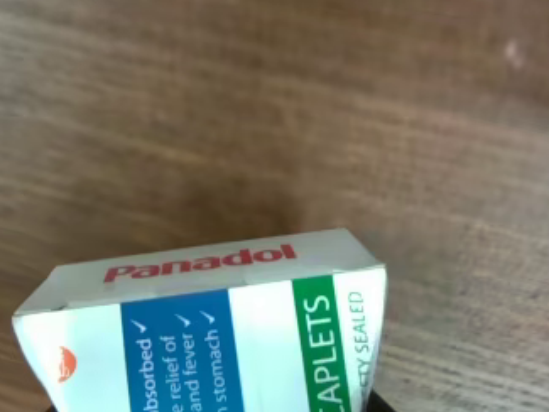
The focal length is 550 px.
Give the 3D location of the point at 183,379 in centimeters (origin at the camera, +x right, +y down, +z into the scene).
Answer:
(-1.2, 2.3, 7.2)

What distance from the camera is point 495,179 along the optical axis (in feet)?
0.350

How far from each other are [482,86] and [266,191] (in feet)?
0.145

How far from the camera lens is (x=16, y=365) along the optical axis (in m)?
0.115

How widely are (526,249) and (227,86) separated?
0.215 feet

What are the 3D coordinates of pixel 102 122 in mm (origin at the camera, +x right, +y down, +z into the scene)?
(-34, -16, 104)

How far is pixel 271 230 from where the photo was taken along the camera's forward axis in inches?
4.27

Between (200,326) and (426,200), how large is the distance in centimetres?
5.6

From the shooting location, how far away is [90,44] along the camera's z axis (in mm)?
102

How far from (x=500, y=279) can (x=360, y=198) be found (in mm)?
32

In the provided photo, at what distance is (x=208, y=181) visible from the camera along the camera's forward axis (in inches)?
4.20

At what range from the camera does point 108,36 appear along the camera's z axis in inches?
3.99

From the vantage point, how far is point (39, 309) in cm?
7.0

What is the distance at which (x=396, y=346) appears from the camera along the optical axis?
0.113 metres

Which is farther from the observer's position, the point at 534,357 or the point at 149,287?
the point at 534,357

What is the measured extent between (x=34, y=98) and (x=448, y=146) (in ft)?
0.262

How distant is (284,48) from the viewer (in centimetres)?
10.2

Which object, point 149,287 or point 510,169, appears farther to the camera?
point 510,169

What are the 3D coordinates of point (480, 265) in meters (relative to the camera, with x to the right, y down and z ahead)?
(0.040, 0.012, 0.110)

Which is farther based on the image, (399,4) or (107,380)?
(399,4)
